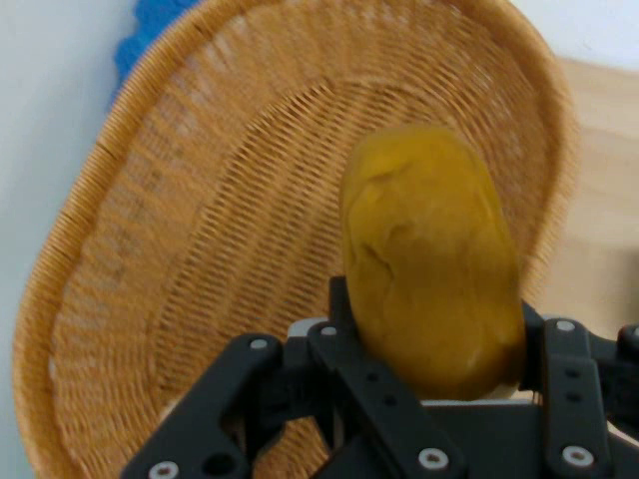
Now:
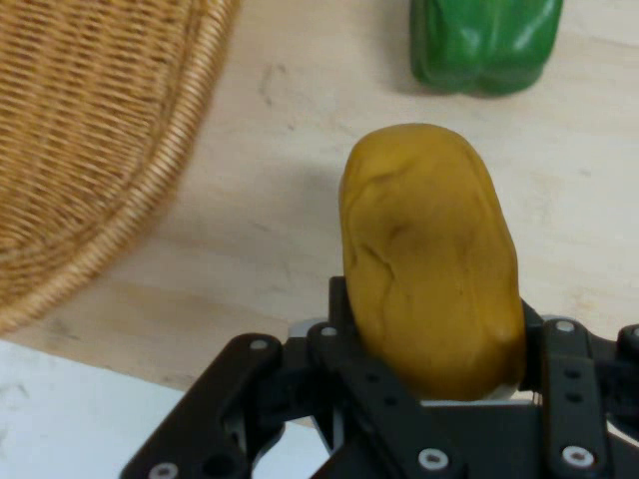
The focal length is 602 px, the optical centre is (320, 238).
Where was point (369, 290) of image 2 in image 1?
moved
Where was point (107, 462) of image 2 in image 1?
out of view
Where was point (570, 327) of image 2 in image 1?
on the gripper
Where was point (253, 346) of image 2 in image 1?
on the gripper
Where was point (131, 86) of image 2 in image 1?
hidden
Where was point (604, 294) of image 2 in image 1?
out of view
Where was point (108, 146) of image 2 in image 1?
hidden
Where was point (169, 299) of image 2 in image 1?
out of view
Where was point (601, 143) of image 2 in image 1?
out of view
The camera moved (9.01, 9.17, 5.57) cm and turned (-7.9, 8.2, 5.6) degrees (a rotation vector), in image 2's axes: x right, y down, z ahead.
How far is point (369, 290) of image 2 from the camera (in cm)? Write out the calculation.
In image 1: it moved, so can't triangulate
Depth ≈ 15.5 cm
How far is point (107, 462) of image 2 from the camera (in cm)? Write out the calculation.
In image 1: out of view, so can't triangulate
Depth ≈ 28.1 cm
